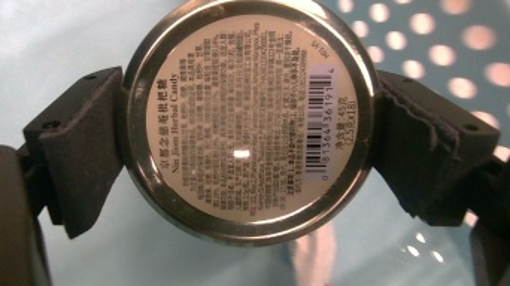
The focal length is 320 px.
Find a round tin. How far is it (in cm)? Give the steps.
Location: (251, 85)
Endpoints: (123, 102), (372, 127)
Size in pixels = √((372 - 123)² + (127 - 102)²) = 250 px
Real size ≈ 5.9 cm
Depth = focal length × real size / size in pixels = 320 × 5.9 / 250 = 7.6 cm
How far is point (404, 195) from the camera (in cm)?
7.2
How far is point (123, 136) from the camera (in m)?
0.079
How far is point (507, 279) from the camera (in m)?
0.051
